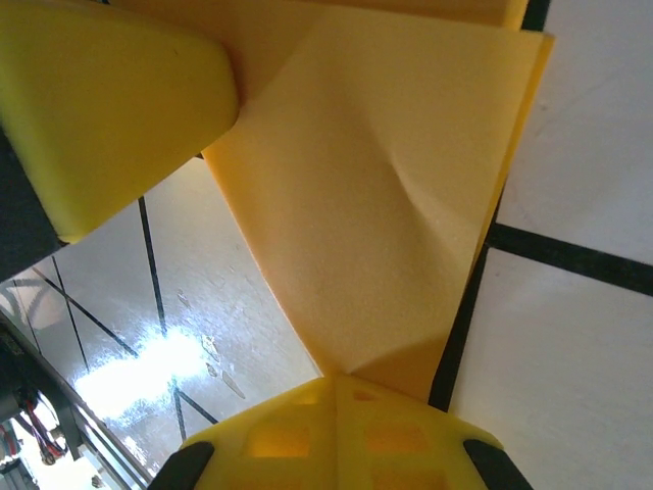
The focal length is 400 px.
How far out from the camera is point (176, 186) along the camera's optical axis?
107 mm

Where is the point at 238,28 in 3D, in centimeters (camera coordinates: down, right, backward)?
(-4.0, -1.6, -7.2)

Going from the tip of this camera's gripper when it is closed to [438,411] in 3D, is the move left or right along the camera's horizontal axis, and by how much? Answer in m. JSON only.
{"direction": "right", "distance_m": 0.018}

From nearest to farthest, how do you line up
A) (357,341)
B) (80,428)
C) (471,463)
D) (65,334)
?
(471,463)
(357,341)
(65,334)
(80,428)

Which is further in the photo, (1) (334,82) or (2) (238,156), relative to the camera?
(2) (238,156)

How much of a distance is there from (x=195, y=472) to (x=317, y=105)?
0.060 m

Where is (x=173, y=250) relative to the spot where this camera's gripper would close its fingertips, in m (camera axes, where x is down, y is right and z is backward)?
(-0.034, -0.048, -0.028)

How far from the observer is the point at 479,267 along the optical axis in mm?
62

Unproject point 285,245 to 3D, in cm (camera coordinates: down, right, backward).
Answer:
(-0.1, -0.9, -8.6)

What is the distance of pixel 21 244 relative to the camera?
6.1cm

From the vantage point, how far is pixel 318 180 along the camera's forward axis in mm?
74

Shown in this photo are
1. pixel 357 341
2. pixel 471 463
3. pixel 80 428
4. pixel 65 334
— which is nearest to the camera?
pixel 471 463

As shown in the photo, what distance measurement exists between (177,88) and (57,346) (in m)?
0.268

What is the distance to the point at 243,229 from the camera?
0.306 ft

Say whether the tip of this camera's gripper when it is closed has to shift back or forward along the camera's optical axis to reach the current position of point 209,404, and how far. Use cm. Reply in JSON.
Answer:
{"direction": "forward", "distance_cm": 5.0}

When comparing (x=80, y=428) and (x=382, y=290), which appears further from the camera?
(x=80, y=428)

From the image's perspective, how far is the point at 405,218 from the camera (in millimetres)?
66

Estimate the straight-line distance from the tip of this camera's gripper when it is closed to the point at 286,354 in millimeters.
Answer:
17

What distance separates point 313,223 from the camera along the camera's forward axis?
3.10 inches

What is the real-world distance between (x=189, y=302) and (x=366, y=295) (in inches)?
2.79

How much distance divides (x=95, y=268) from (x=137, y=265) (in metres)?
0.041

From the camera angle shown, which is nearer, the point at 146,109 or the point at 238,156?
the point at 146,109

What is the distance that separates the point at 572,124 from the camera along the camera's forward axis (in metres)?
0.048

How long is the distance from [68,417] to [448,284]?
0.351 metres

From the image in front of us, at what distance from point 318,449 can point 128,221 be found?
10.5 cm

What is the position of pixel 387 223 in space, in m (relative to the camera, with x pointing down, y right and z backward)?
(-0.004, 0.010, -0.068)

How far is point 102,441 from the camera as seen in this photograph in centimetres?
27.8
